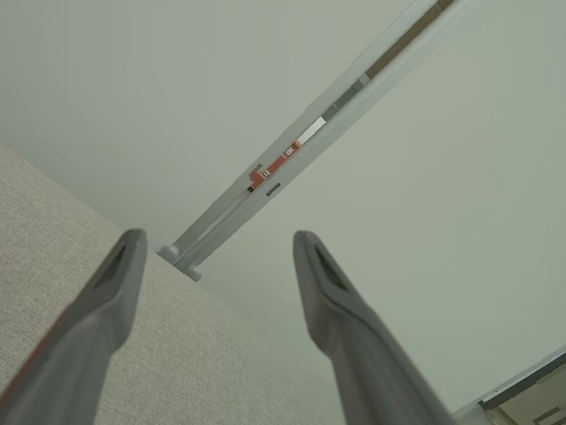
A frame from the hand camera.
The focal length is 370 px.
Operator: So how far away from us is point x=442, y=277 in this picture?
Robot: Approximately 933 millimetres
Operator: depth of point x=220, y=203
Robot: Approximately 757 millimetres
Operator: Depth estimate for point x=509, y=81, please.
Robot: Approximately 759 millimetres
Operator: Depth reading at point x=89, y=388?
Robot: Approximately 63 millimetres
